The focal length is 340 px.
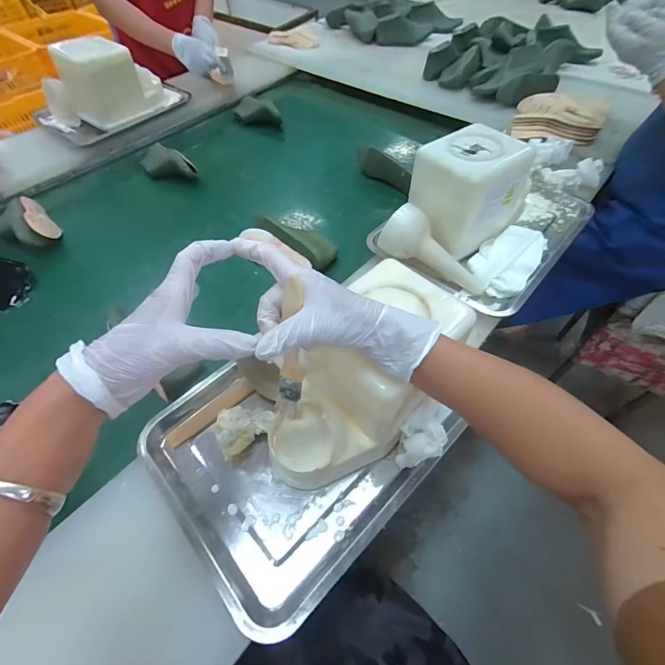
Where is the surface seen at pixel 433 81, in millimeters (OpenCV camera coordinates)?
(308, -764, 1026)

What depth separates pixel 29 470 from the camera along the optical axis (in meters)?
0.190

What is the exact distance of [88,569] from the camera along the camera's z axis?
13.77 inches

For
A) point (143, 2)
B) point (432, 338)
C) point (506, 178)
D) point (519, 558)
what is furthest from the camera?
point (143, 2)

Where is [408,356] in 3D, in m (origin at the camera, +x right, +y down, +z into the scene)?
(0.061, 0.019, 0.271)

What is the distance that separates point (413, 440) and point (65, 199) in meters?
1.021

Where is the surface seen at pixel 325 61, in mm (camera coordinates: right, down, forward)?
(-26, -971, 1208)

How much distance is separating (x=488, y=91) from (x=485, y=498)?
1.141 metres

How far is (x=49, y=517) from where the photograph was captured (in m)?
0.199

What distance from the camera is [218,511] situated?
39.4 cm

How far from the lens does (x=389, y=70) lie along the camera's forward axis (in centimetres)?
111.0

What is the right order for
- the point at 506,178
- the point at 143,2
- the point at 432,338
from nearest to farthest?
the point at 432,338 → the point at 506,178 → the point at 143,2

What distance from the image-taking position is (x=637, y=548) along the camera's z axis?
0.198 meters

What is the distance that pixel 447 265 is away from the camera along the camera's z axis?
57.7cm

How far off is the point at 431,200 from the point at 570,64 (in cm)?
91.6

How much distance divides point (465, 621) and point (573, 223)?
3.211 feet

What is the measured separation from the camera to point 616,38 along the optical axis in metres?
0.594

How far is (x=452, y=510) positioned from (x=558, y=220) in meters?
0.856

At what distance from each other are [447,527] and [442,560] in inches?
3.44

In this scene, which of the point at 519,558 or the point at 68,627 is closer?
the point at 68,627

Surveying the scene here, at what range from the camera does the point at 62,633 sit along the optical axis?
1.043 feet

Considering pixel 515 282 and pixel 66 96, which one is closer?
pixel 515 282
